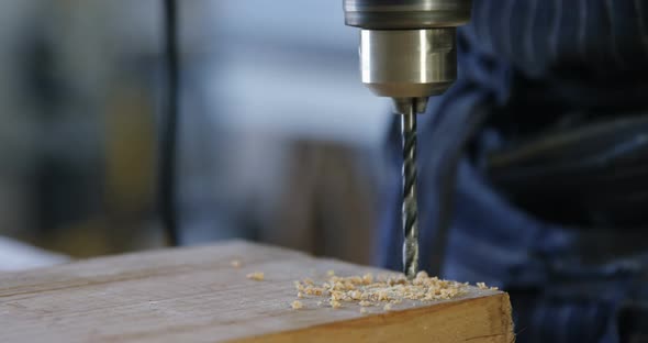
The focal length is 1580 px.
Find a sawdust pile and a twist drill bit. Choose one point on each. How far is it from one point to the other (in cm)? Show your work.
Sawdust pile: at (380, 289), depth ≈ 70.1 cm
Twist drill bit: at (410, 192), depth ≈ 71.0 cm
Difference in the image plane ≈ 4.5 cm
Depth difference = 71.0 - 70.1 = 0.9 cm
Distance = sqrt(difference in the image plane^2 + depth difference^2) = sqrt(4.5^2 + 0.9^2) = 4.6 cm
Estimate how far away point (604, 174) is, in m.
0.904
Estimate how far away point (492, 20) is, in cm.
90.2
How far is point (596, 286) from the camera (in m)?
0.915
